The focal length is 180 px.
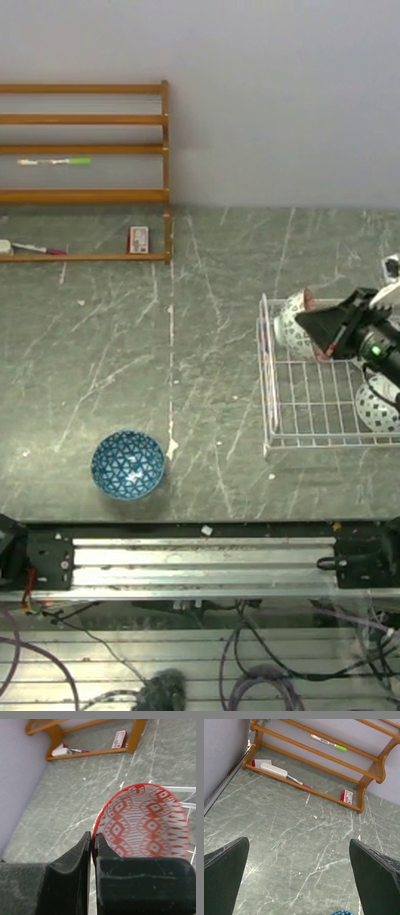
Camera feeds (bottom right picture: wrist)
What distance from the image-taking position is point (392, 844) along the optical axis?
0.71 metres

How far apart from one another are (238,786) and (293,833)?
0.25 meters

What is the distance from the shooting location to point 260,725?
1.982ft

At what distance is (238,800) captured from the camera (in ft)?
1.95

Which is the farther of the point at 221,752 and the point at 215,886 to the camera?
the point at 221,752

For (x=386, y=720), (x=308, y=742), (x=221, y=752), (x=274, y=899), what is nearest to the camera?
(x=274, y=899)

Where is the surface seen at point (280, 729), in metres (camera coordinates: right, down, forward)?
(-0.082, -0.339, 0.708)

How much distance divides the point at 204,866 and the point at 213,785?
22.12 inches

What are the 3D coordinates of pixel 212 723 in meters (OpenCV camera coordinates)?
(-0.218, -0.229, 0.445)

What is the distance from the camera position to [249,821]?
22.19 inches

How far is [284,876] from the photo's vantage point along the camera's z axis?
499 millimetres

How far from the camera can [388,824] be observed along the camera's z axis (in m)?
0.78

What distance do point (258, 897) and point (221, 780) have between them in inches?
16.11

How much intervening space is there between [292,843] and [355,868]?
44.2 centimetres

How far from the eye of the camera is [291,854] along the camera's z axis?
0.54 meters

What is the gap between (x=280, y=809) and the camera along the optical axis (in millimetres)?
631

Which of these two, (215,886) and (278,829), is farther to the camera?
(278,829)

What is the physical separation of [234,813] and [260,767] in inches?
8.30

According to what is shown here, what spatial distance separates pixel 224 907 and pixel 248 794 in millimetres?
554

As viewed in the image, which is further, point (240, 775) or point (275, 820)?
point (240, 775)

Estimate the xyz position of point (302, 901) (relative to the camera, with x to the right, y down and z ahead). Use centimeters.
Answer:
(0.0, 22.0, 47.6)

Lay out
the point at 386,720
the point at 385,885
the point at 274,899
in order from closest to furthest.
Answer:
the point at 385,885 → the point at 274,899 → the point at 386,720

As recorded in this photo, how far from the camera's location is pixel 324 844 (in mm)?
605
